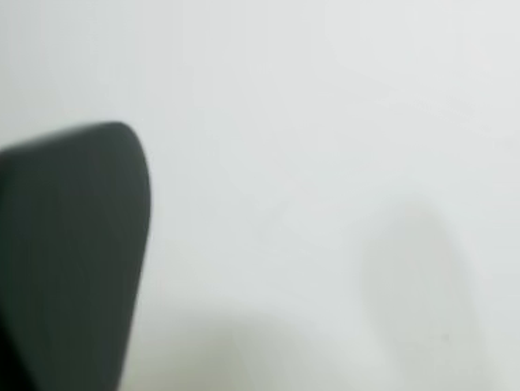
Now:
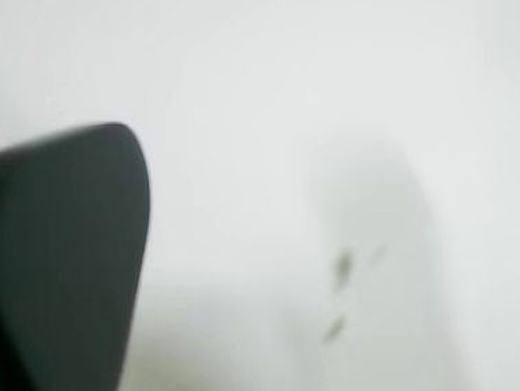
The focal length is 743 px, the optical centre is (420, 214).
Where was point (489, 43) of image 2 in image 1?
out of view
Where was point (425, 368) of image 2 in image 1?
out of view
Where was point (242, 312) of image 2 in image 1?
[447, 90]
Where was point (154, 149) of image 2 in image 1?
out of view
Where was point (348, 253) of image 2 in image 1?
out of view
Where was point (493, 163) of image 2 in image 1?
out of view
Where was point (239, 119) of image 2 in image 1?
out of view
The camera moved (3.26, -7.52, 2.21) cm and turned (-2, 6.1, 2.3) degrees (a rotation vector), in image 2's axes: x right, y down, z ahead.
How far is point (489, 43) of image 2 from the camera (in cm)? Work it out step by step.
Match in image 1: out of view, so can't triangulate
Estimated depth ≈ 23.0 cm
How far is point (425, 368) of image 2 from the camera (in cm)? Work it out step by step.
Match in image 1: out of view, so can't triangulate
Estimated depth ≈ 19.7 cm
